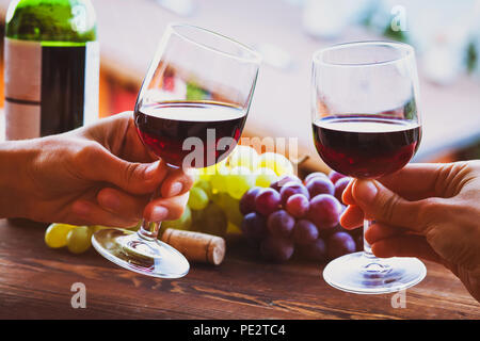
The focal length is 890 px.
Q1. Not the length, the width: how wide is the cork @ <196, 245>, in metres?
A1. 0.020

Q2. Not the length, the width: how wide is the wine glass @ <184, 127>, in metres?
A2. 0.062

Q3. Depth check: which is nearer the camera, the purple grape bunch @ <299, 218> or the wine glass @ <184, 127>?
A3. wine glass

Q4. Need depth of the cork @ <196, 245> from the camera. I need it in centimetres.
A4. 59.3

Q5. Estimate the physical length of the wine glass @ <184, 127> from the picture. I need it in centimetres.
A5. 14.7

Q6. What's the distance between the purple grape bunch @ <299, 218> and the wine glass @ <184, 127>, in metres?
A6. 0.134

